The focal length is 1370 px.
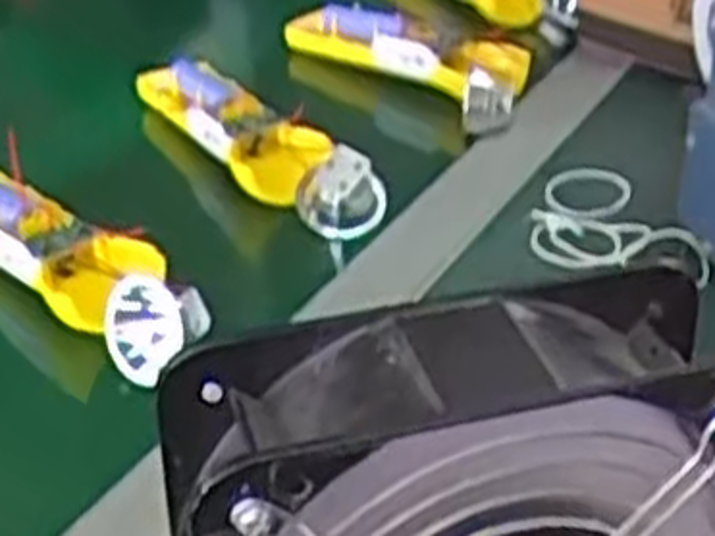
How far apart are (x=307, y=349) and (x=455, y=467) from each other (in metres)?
0.054

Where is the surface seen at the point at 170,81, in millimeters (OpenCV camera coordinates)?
(-109, -109, 810)

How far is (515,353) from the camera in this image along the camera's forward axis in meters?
0.333

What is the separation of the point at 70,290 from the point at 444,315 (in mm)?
305

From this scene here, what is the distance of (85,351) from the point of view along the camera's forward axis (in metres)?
0.626

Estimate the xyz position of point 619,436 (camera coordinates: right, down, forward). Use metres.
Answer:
(0.062, 0.040, 0.320)

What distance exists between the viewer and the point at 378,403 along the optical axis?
323 mm

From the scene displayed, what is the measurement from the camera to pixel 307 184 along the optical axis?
0.702 m

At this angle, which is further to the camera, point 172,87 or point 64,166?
point 64,166

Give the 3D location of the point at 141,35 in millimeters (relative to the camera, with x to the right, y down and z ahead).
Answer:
(-175, -189, 1132)

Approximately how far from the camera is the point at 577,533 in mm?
333

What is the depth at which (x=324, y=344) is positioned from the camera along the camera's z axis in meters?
0.346

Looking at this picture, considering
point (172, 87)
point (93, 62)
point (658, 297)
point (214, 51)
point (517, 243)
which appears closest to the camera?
point (658, 297)

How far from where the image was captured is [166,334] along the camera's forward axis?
58.2cm

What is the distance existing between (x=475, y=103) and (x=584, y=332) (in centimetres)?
43.2

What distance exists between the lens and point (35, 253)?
0.625 metres

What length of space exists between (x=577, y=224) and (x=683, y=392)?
0.364 meters

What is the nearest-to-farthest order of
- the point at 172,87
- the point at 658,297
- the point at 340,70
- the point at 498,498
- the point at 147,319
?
1. the point at 498,498
2. the point at 658,297
3. the point at 147,319
4. the point at 172,87
5. the point at 340,70

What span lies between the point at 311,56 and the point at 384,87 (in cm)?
6.3

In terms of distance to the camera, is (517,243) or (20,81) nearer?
(517,243)

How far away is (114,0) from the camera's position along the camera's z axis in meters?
1.121

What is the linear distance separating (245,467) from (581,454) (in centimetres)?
7.9

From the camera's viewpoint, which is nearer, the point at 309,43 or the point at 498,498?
the point at 498,498
